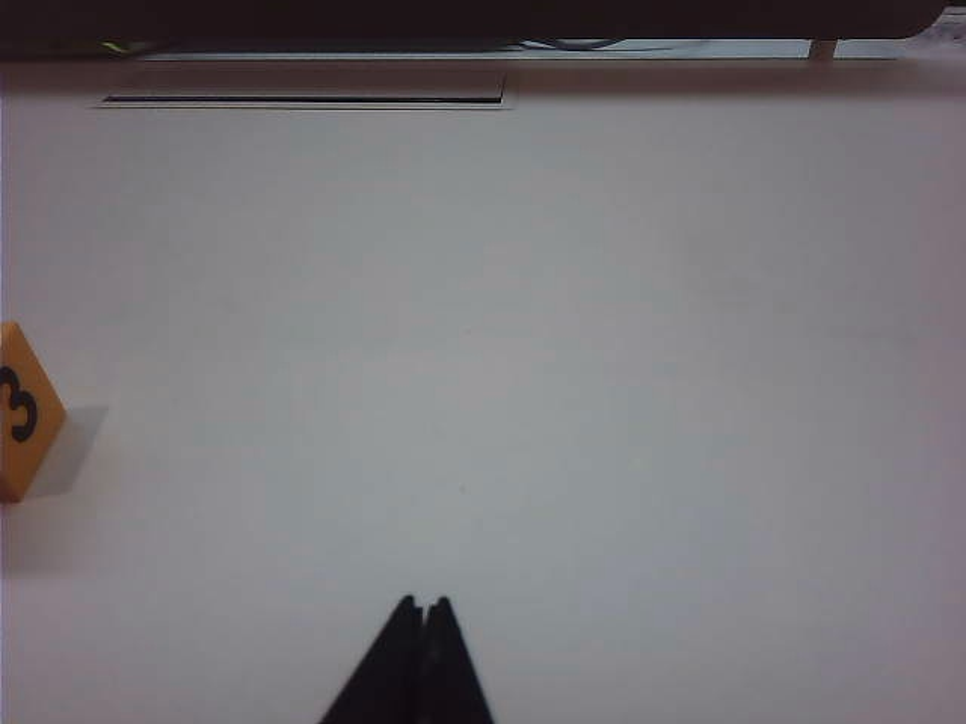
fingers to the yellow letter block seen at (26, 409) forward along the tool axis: 15.0 cm.
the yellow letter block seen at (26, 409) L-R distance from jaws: 17.3 cm to the left.
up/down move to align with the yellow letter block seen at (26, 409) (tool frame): 7.3 cm down.
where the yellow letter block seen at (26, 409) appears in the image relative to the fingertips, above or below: Above.
